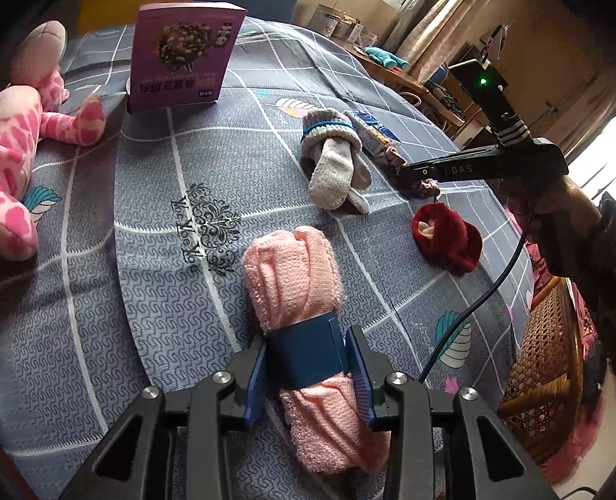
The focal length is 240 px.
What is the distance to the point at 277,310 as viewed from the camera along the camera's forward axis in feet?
0.335

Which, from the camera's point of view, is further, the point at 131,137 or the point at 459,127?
the point at 459,127

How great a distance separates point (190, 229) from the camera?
138 mm

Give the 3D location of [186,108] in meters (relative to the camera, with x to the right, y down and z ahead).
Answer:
(-0.127, -0.153, 0.203)

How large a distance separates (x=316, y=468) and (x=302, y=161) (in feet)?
0.756

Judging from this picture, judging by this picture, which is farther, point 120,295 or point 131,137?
point 131,137

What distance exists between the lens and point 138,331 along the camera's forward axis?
86 millimetres

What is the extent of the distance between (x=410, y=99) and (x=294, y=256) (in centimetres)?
115.1

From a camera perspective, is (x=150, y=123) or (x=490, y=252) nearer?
(x=150, y=123)

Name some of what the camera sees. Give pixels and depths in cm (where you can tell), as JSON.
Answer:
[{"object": "pink spotted plush toy", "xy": [22, 150]}, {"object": "rolled pink towel", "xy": [299, 281], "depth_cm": 10.9}, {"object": "grey patterned bedspread", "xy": [160, 269], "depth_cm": 10.9}, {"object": "wicker chair", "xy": [548, 371]}, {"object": "purple box", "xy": [180, 55]}]

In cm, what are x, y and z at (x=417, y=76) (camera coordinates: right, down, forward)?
(68.0, -111.4, 113.0)

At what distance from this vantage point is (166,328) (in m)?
0.095

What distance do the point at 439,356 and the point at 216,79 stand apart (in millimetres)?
338

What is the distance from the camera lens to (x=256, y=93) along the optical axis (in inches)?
10.35

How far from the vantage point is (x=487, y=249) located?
0.977ft

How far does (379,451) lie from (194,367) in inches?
3.56

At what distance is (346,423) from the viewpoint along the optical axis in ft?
0.257

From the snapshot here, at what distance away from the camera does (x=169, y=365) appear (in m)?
0.087
